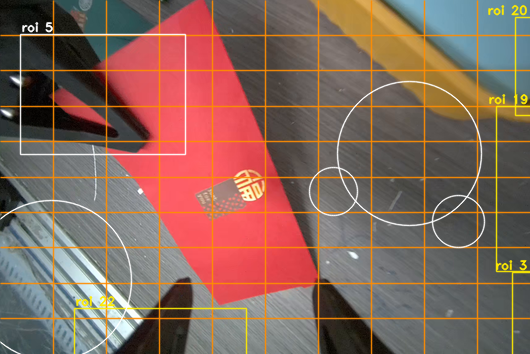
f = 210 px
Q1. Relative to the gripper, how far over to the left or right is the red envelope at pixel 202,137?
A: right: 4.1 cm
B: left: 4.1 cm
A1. B: left: 4.1 cm

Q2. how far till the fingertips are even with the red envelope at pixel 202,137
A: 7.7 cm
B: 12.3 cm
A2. A: 7.7 cm

